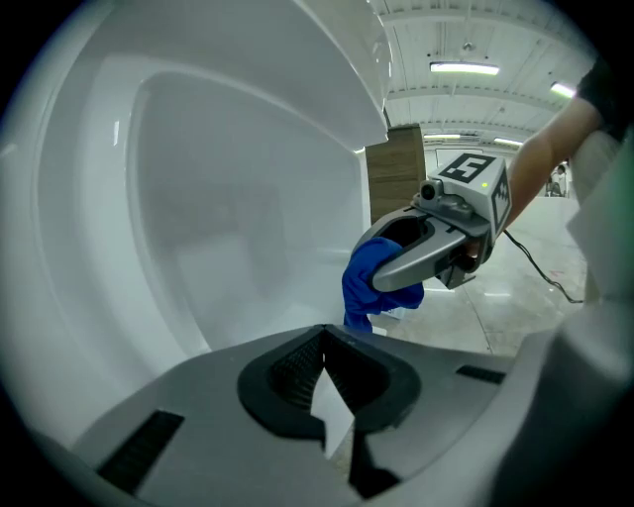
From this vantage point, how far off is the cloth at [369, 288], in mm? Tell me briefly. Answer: The depth of the cloth at [369, 288] is 132 millimetres.
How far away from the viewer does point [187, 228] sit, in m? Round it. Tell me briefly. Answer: From where the picture was taken, point [187, 228] is about 0.16 metres away.
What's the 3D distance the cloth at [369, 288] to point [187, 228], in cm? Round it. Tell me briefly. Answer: Measured point to point, the cloth at [369, 288] and point [187, 228] are 23 centimetres apart.
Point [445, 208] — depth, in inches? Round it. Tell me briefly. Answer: From the viewpoint of this photo, point [445, 208] is 5 inches away.
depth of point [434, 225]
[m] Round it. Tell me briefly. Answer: Looking through the camera, point [434, 225] is about 0.13 metres away.
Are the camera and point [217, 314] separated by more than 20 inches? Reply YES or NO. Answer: NO.
